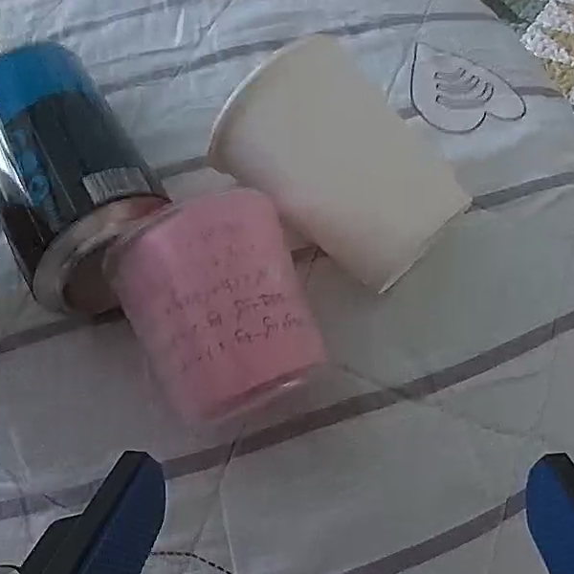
### Suppose someone at the camera is told the white paper cup at pixel (307, 132) is rightward of the pink cup at pixel (207, 283). Were they told the truth?
Yes

### Which side of the pink cup at pixel (207, 283), left or right in the camera view, faces away from the white paper cup at pixel (307, 132)?
Left

